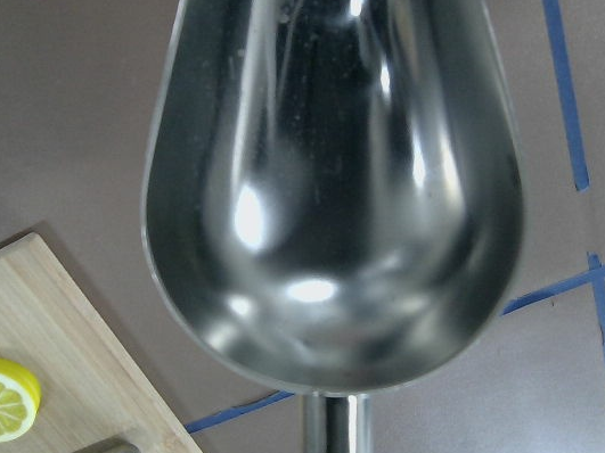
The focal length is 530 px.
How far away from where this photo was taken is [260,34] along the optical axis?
155mm

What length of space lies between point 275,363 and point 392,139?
0.07 meters

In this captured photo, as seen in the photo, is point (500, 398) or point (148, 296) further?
point (500, 398)

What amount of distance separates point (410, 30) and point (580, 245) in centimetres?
30.0

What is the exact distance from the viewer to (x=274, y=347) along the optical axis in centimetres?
13.4

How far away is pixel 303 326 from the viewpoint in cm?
13.7

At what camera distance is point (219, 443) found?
16.34 inches

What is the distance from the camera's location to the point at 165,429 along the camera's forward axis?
0.39 metres

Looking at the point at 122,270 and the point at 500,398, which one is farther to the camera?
the point at 500,398

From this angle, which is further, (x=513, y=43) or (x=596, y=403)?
(x=596, y=403)

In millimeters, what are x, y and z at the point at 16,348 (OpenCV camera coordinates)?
(-193, 83, 347)

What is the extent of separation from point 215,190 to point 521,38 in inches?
10.65

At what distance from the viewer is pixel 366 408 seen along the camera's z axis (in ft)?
0.41

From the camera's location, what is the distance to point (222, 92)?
152 millimetres

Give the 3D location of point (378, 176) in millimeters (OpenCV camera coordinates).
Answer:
(22, -14, 150)

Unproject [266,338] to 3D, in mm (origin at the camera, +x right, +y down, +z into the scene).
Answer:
(-9, 29, 135)

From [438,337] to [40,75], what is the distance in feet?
0.92

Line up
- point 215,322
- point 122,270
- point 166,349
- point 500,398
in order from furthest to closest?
point 500,398 > point 166,349 > point 122,270 > point 215,322

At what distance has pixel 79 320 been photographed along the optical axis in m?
0.35

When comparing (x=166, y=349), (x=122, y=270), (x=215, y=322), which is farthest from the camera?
(x=166, y=349)

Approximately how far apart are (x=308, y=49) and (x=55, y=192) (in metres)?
0.24

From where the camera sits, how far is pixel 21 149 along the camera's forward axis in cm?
31.9
